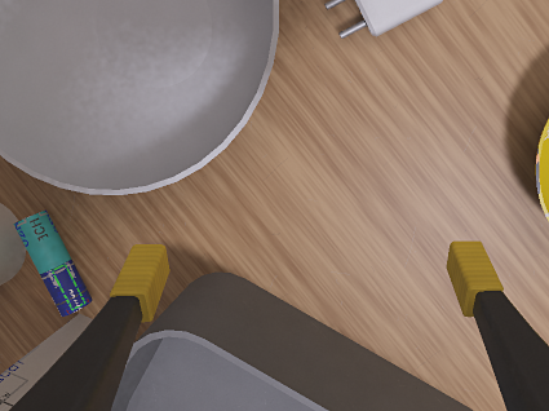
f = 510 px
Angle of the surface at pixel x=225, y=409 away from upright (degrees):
90
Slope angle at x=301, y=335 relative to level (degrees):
90
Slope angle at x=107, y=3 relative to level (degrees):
0
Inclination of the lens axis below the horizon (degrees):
72
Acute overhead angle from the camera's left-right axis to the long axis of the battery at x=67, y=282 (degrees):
64
